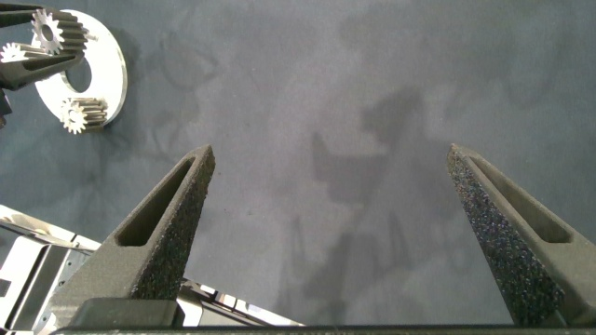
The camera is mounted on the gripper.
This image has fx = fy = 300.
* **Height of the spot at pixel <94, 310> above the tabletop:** 26.7 cm
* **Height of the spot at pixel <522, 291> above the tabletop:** 22.5 cm
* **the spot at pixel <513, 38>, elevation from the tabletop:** 0.0 cm
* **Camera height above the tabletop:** 30.8 cm
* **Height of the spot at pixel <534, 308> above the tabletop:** 22.9 cm
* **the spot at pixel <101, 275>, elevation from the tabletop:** 26.0 cm
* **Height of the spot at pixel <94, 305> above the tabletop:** 26.7 cm
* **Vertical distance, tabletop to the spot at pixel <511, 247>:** 21.9 cm
